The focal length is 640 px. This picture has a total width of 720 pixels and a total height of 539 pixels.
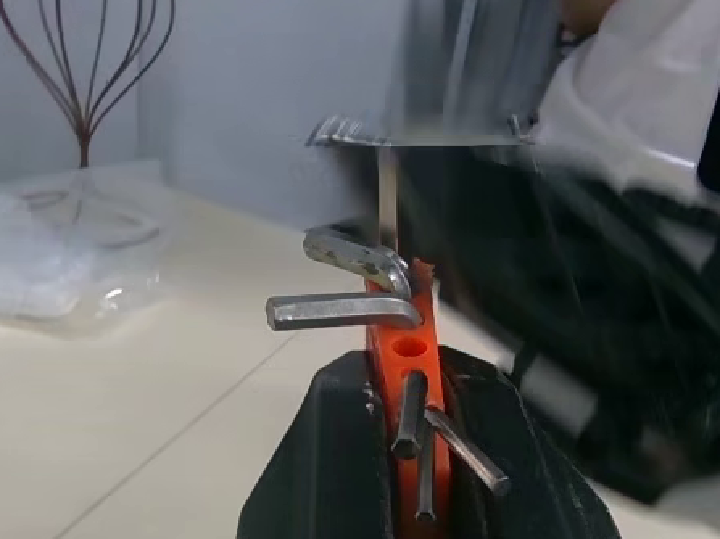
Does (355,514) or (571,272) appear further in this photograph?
(571,272)

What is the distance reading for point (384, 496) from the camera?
0.061 m

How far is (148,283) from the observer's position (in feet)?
1.808

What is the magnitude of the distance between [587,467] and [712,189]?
0.065 metres

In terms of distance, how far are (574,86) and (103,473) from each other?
60.7 cm

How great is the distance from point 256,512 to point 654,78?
70.1cm

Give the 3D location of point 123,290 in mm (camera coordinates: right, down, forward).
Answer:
(-193, 17, 516)

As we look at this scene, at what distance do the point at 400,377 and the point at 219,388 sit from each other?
0.376m

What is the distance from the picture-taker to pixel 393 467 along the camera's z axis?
0.071 metres

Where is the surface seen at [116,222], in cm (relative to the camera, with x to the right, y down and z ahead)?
(-25.2, -4.8, 65.9)

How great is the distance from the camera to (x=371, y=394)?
0.075 meters

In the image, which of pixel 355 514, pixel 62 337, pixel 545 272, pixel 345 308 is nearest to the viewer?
pixel 355 514

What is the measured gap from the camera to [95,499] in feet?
1.047

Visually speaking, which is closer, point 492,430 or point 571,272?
point 492,430

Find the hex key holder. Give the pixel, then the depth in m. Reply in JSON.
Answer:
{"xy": [406, 411], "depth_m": 0.072}

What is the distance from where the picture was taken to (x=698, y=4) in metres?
0.631

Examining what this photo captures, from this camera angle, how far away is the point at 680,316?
0.120m

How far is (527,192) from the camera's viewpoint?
0.386 ft
